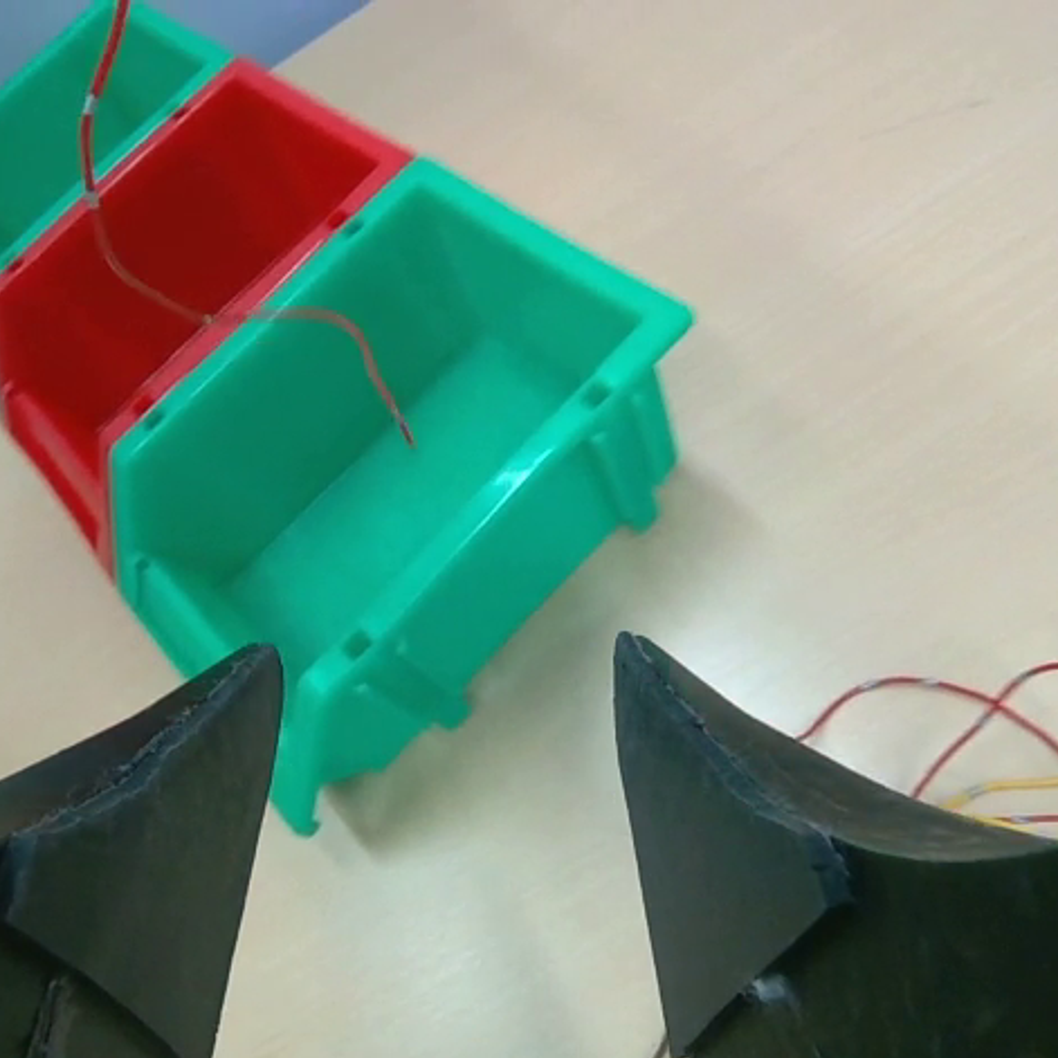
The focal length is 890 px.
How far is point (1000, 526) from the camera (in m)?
0.258
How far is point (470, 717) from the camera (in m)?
0.287
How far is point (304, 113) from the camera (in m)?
0.324
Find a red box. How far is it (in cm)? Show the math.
Pixel: (254, 169)
Edges: (29, 457), (296, 87)
Span in the image = √((296 − 29)² + (457 − 87)²) = 456 px
Real span ≈ 17.7 cm
Distance = focal length × real span ÷ span in the image = 890 × 17.7 ÷ 456 = 34.5 cm
